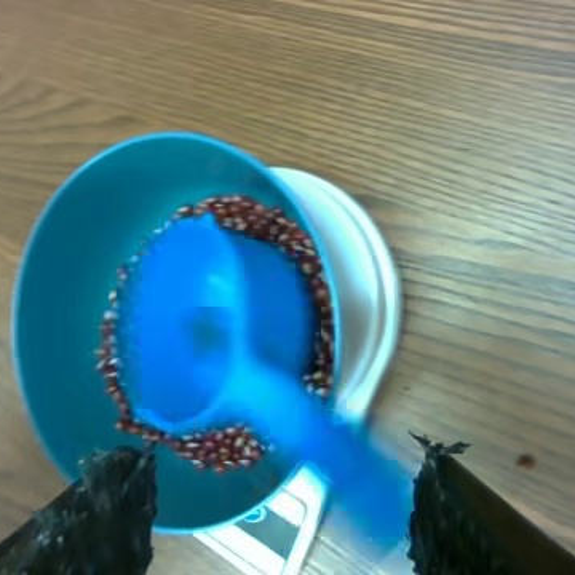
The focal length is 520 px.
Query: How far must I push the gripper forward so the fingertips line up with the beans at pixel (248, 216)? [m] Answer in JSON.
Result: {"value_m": 0.175}
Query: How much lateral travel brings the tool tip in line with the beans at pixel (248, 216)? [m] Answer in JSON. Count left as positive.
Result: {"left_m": 0.022}
